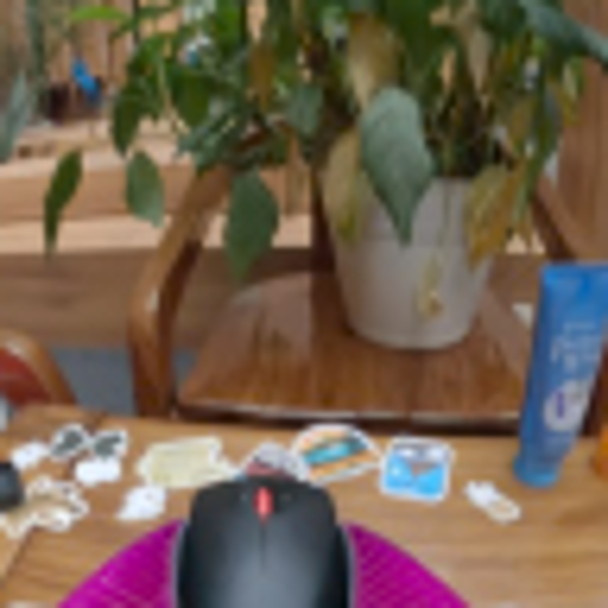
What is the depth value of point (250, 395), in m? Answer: 0.744 m.
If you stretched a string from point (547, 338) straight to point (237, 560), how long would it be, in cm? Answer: 26.3 cm.
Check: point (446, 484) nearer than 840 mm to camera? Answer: Yes.
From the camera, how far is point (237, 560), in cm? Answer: 12.2 cm.
